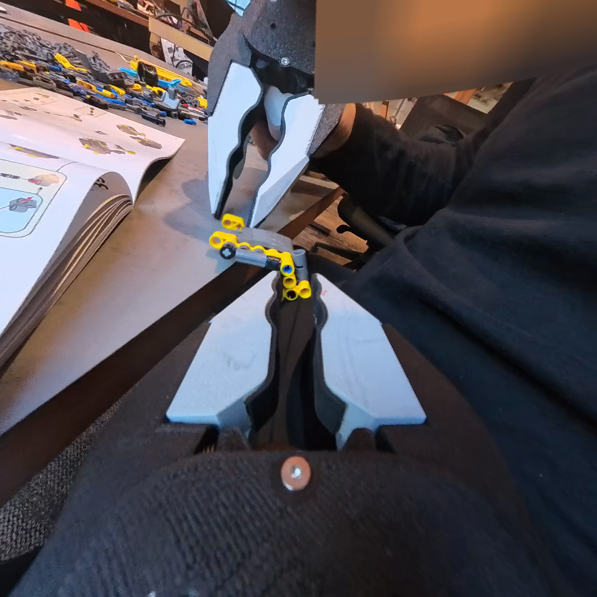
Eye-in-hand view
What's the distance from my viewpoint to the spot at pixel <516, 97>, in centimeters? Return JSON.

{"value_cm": 25}

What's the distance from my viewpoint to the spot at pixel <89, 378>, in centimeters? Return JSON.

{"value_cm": 8}

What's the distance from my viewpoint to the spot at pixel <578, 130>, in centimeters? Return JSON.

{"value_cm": 14}

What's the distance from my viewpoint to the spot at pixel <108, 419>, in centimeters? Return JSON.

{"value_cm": 6}

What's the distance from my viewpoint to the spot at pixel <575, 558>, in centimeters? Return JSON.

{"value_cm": 9}

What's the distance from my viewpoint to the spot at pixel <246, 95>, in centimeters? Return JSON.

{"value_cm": 17}

